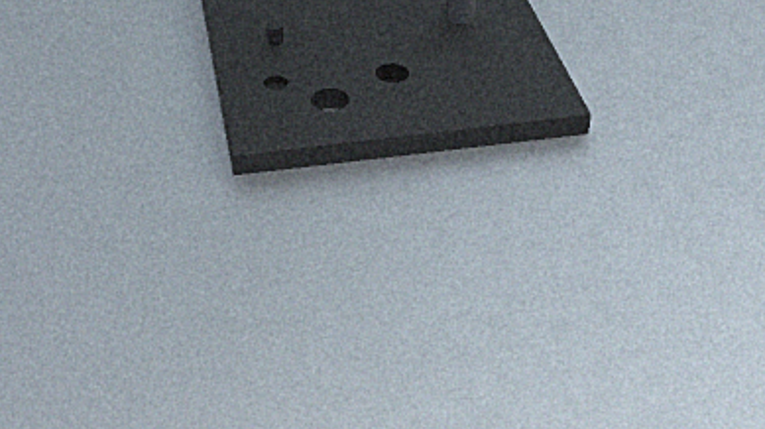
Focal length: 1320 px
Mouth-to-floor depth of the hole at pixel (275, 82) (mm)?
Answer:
3
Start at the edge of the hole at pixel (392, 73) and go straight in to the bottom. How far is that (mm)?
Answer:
7
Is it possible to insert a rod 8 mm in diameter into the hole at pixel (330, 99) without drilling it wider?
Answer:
yes
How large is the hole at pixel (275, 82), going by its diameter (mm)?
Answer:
9
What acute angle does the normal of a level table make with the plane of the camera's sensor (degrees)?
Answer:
42
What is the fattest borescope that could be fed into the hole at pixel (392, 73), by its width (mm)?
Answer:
12
